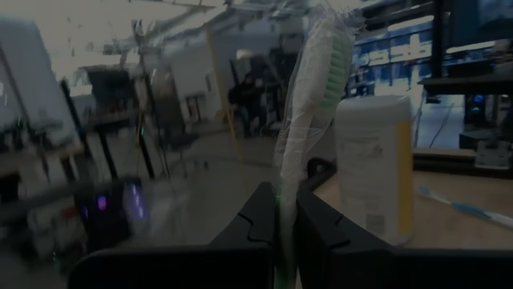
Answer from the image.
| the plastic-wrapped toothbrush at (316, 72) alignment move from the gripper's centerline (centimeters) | right by 1 and up by 5 |
